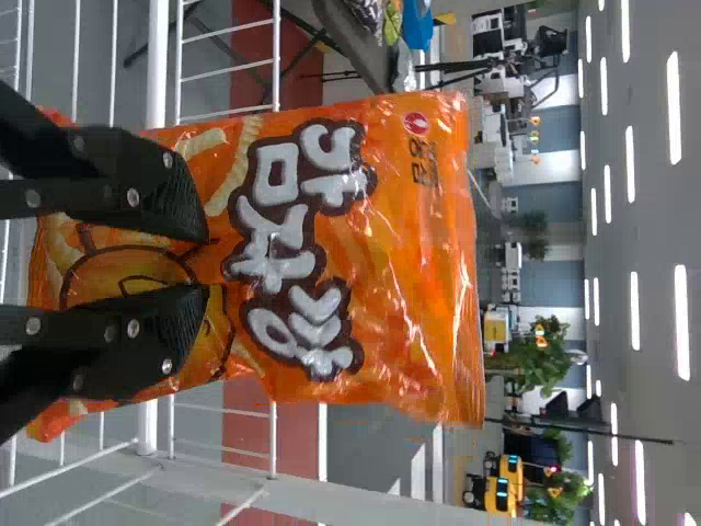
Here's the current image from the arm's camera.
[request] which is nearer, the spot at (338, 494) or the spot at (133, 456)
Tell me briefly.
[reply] The spot at (338, 494) is the nearer one.
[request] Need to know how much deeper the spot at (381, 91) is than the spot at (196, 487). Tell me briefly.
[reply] The spot at (381, 91) is farther by 1007 millimetres.
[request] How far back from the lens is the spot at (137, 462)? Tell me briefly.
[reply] About 271 millimetres from the camera.
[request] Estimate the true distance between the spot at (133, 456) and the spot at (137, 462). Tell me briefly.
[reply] Close to 8 millimetres.
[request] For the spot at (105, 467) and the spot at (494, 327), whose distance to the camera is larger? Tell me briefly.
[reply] I'd go with the spot at (494, 327).
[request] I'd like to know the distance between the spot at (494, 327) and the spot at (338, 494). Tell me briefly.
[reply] Best guess: 6235 millimetres.
